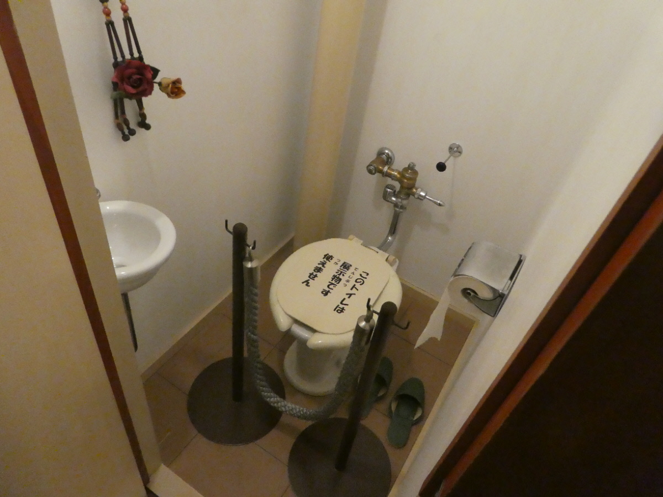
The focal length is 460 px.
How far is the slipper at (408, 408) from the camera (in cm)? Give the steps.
Opposite edges: (409, 378), (402, 448)
True span parallel to the image plane ~ 21.6 cm
Apparent span = sqrt((409 - 402)**2 + (448 - 378)**2) = 70 px
Distance = focal length * true span / apparent span = 460 * 21.6 / 70 = 141.9 cm
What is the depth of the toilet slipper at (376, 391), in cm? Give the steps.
Opposite edges: (385, 356), (363, 418)
True span parallel to the image plane ~ 21.1 cm
Apparent span = sqrt((385 - 363)**2 + (418 - 356)**2) = 66 px
Distance = focal length * true span / apparent span = 460 * 21.1 / 66 = 147.1 cm
